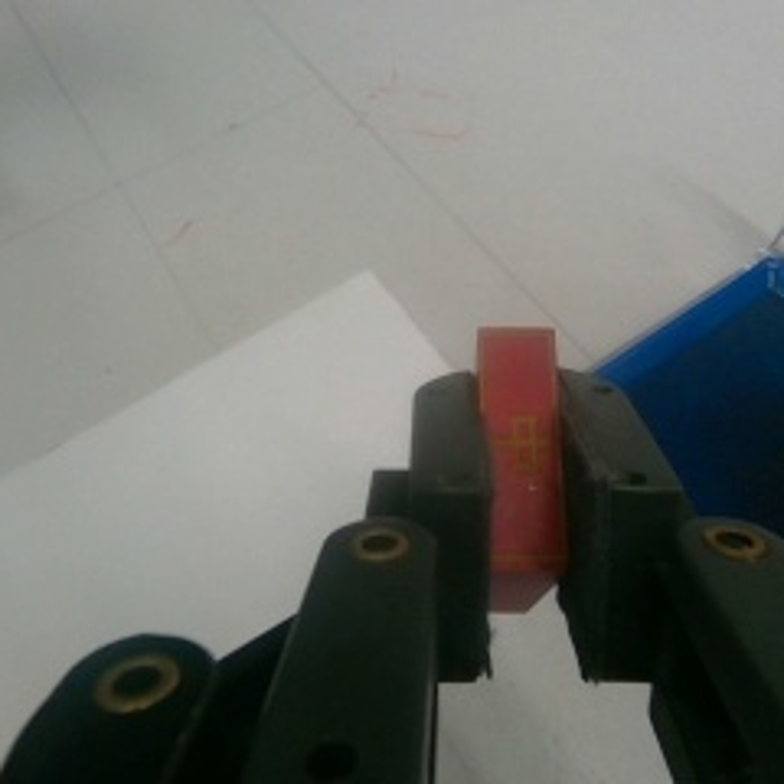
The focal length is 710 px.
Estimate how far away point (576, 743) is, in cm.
15.8
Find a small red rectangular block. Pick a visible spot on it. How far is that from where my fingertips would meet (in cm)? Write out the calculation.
Where the fingertips would meet: at (505, 445), depth ≈ 11.2 cm
Small red rectangular block: at (521, 403), depth ≈ 9.8 cm
Ahead = object depth − fingertip depth = 9.8 − 11.2 = -1.4 cm
Right of the fingertips ≈ 0.1 cm
Down from the fingertips ≈ -0.7 cm
Straight-line distance = √(ahead² + right² + down²) = √((-1.4)² + 0.1² + (-0.7)²) = 1.6 cm
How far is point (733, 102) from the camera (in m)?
0.26
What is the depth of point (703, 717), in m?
0.07
